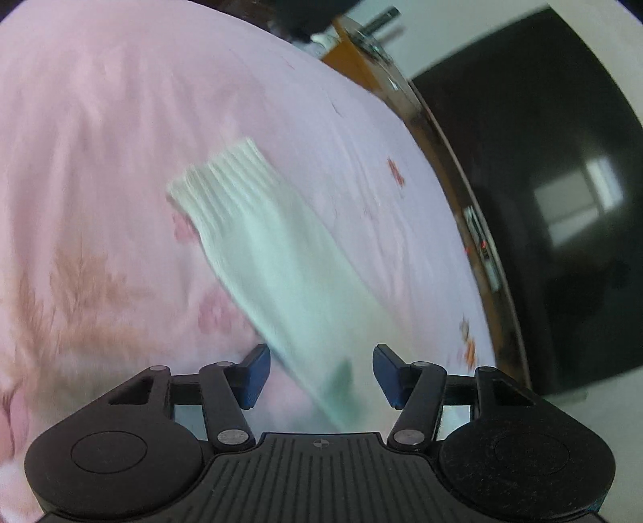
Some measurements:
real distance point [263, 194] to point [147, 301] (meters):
0.09
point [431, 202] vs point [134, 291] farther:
point [431, 202]
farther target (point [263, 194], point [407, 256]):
point [407, 256]
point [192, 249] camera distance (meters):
0.12
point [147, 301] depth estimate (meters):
0.10
